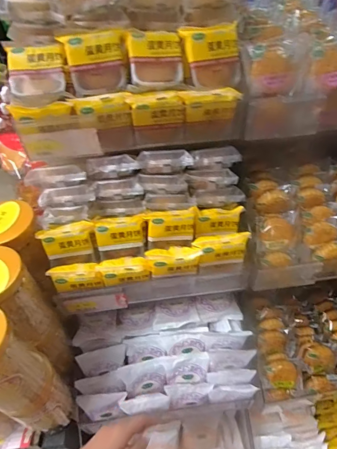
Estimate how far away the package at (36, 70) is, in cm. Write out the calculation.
Endpoints: (7, 69), (65, 69)
True size ≈ 7.0 cm
Apparent size = 65 − 7 = 58 px
Focal length ≈ 340 px
Distance from the camera = focal length × true size ÷ apparent size = 340 × 7.0 ÷ 58 = 41.0 cm
